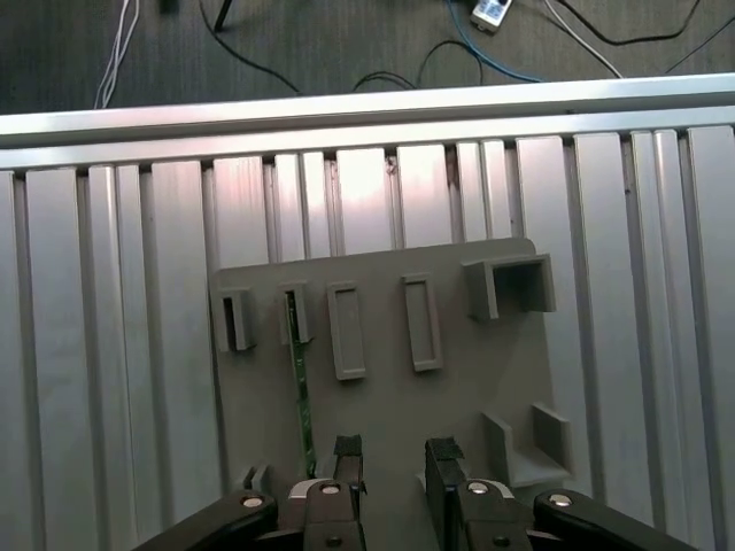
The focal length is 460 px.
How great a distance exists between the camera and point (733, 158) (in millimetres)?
304

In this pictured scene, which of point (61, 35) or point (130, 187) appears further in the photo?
point (61, 35)

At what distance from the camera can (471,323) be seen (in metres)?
0.287

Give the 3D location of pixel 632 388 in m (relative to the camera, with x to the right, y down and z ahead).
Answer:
(0.175, 0.070, 0.296)

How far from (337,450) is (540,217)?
221 mm

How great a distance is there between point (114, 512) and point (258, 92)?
3.451 feet

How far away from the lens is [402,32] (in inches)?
44.97

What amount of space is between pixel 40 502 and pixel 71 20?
127.6 cm

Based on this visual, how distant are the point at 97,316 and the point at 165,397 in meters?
0.068

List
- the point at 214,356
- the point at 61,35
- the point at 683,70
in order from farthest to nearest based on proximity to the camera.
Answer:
the point at 683,70 → the point at 61,35 → the point at 214,356

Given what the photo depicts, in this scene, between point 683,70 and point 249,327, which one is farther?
point 683,70

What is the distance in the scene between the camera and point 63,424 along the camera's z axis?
0.282 metres

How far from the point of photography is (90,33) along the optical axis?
3.694ft

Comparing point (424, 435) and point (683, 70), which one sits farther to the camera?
point (683, 70)

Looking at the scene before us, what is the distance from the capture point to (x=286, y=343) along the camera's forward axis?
0.863ft

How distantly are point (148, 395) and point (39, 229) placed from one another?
127 millimetres

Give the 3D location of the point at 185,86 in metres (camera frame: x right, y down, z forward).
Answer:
(-0.448, -0.487, 1.123)

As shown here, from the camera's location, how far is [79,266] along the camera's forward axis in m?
0.287

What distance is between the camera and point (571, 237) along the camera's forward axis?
30.1cm

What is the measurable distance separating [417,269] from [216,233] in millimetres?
130

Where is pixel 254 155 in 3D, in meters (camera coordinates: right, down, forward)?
(-0.072, -0.083, 0.296)

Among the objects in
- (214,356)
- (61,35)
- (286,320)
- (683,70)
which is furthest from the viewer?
(683,70)

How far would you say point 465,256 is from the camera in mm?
289
